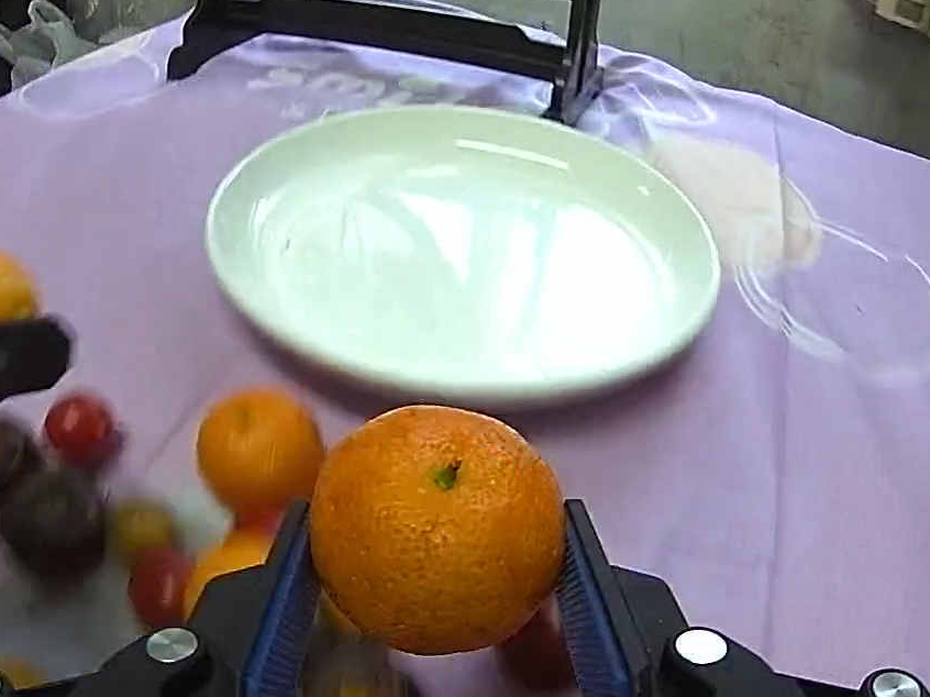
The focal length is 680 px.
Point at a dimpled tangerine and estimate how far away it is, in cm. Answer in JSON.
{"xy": [438, 528], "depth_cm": 9.7}
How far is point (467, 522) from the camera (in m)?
0.10
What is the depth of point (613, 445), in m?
0.27
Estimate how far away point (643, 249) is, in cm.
35.9
